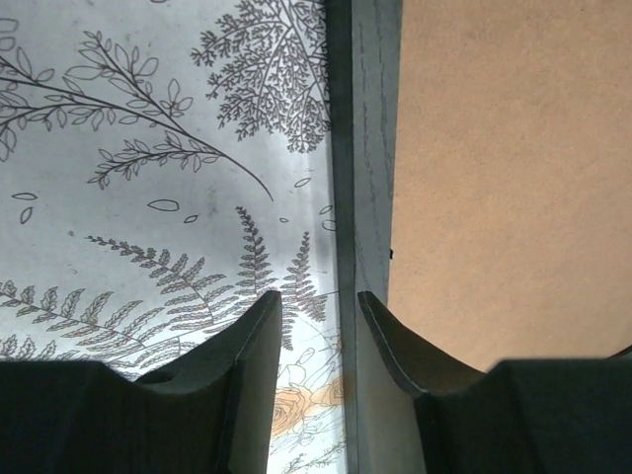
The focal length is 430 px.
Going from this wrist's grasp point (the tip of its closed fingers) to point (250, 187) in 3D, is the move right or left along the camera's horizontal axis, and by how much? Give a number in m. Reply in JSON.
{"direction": "left", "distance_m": 0.022}

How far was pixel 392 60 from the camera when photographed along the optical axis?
0.409 feet

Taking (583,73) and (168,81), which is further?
(583,73)

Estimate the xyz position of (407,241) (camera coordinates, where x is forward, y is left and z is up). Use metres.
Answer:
(0.175, -0.038, -0.002)

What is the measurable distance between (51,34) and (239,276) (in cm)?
8.8

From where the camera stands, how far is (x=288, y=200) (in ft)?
0.469

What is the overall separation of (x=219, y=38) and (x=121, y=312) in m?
0.090

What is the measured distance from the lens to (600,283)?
285mm

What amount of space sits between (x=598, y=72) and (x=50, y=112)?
0.633ft

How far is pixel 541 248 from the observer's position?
0.743ft

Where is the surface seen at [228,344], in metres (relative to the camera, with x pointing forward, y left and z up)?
(0.094, 0.019, -0.024)

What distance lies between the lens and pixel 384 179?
148 millimetres

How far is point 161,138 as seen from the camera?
115mm

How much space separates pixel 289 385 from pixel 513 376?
0.178 m

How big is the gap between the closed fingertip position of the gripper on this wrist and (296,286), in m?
0.020

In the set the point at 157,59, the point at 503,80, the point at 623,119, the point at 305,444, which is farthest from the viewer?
the point at 305,444

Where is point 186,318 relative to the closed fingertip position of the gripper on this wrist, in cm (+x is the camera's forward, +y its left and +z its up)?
(0.3, 4.8, -0.9)

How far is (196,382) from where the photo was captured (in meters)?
0.067

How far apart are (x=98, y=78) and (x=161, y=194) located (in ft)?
0.112

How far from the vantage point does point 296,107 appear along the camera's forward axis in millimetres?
126

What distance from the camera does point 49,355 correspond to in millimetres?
137

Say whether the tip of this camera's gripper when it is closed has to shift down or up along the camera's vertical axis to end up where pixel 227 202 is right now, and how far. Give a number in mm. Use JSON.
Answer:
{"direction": "up", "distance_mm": 31}

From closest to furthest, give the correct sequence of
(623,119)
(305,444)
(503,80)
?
(503,80) < (623,119) < (305,444)

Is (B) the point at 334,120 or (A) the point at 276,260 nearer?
(B) the point at 334,120

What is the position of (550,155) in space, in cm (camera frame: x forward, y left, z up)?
(18.5, -10.4, 3.6)

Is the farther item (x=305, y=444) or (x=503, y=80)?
(x=305, y=444)
